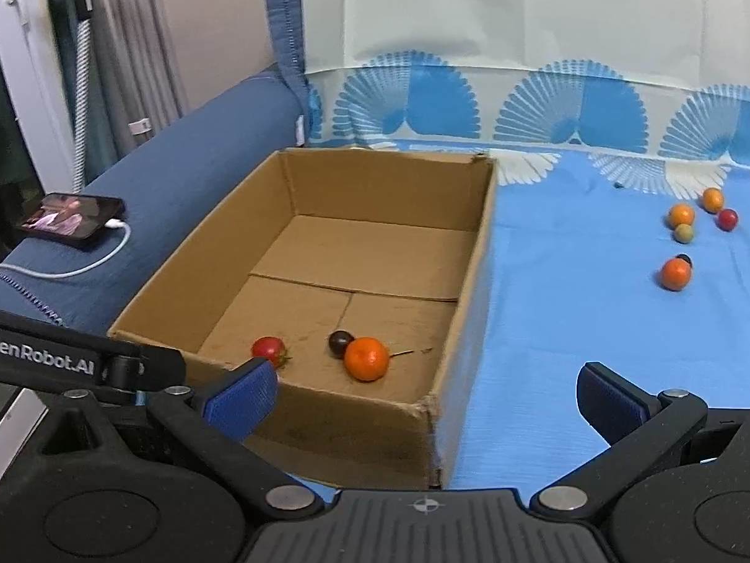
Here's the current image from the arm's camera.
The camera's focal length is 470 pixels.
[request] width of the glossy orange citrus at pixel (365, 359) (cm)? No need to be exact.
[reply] 4
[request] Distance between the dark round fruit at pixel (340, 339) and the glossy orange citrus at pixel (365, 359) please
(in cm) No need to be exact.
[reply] 4
